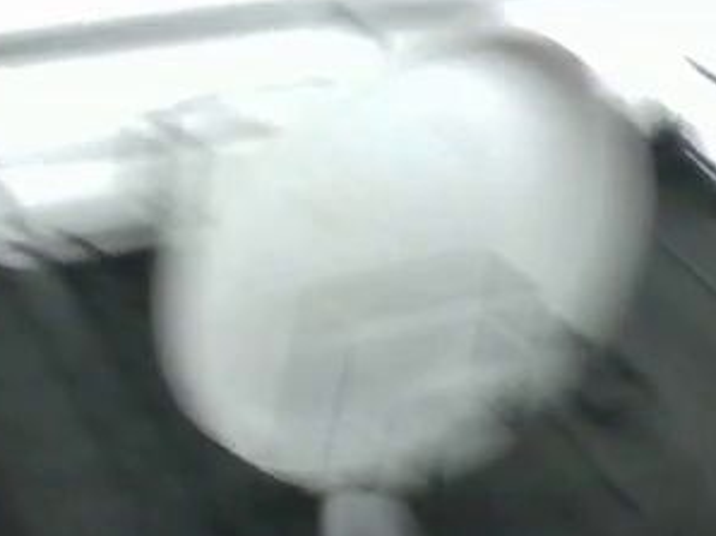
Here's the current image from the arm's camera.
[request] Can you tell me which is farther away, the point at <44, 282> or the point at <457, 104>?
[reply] I think the point at <44, 282>.
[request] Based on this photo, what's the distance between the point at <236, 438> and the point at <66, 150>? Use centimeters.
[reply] Around 18.3 cm, point to point.
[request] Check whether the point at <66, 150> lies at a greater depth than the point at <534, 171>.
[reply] yes
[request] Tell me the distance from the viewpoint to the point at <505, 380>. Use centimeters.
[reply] Around 57.0 cm.
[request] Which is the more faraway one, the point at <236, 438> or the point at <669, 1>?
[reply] The point at <669, 1> is further.
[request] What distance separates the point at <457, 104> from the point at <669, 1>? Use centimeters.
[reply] My estimate is 30.1 cm.
